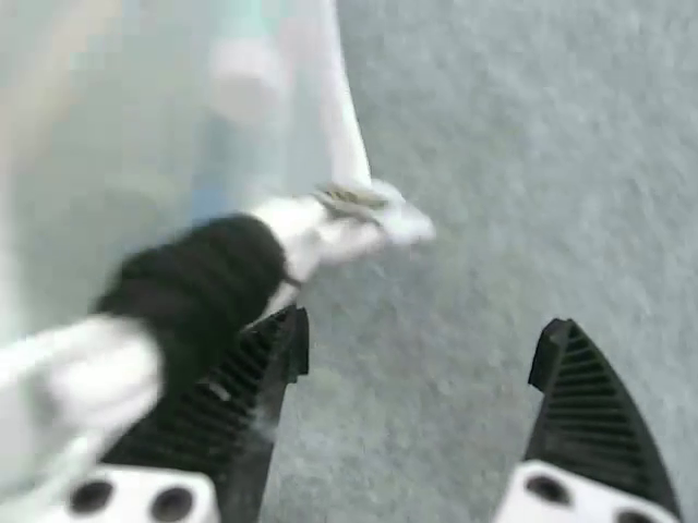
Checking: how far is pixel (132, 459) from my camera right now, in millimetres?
approx. 80 millimetres

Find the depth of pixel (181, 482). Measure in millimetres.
approx. 73 millimetres

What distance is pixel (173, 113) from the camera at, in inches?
approx. 8.7 inches

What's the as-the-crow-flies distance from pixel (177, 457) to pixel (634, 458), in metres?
approx. 0.075 metres

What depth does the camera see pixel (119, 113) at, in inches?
approx. 8.5 inches

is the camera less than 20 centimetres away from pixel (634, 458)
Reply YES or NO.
YES

